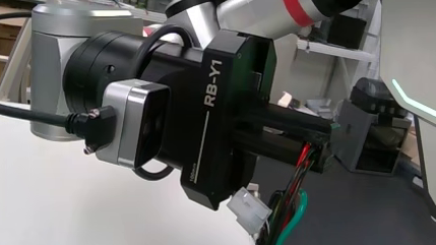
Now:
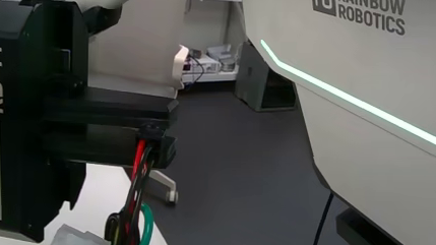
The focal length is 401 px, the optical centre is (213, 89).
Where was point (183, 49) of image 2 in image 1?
[286, 95]
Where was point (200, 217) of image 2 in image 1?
out of view
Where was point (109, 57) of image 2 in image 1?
hidden
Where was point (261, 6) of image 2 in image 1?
[398, 53]
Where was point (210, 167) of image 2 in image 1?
hidden
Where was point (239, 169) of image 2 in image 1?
[324, 224]
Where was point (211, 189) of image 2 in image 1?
[293, 239]
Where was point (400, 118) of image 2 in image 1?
out of view
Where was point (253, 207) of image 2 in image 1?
out of view
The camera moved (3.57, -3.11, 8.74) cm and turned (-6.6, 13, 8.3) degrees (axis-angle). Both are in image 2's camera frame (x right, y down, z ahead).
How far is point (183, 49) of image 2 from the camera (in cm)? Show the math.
In image 1: (286, 95)
Lens distortion: small
Without the rotation = (286, 95) rotated by (6.6, -13, -8.3) degrees = (191, 45)
Shift in x = 191 - 183 = 8 px, too small to triangulate
Estimated depth: about 199.7 cm
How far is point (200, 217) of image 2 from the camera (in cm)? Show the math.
In image 1: out of view, so can't triangulate
Estimated depth: about 207.6 cm
